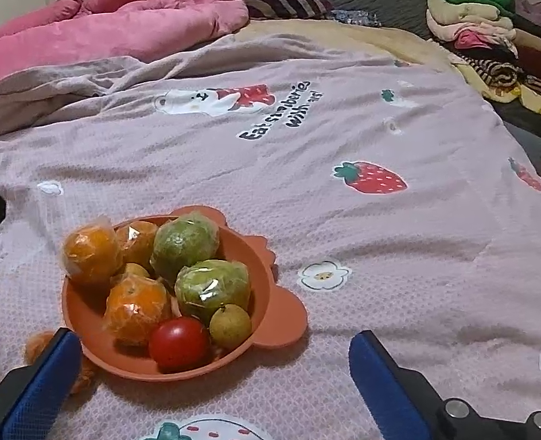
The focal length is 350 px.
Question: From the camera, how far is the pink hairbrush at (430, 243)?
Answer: no pink hairbrush in view

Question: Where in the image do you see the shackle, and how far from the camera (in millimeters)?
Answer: not in frame

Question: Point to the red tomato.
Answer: (178, 343)

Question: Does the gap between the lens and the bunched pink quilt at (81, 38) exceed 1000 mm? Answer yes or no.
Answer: no

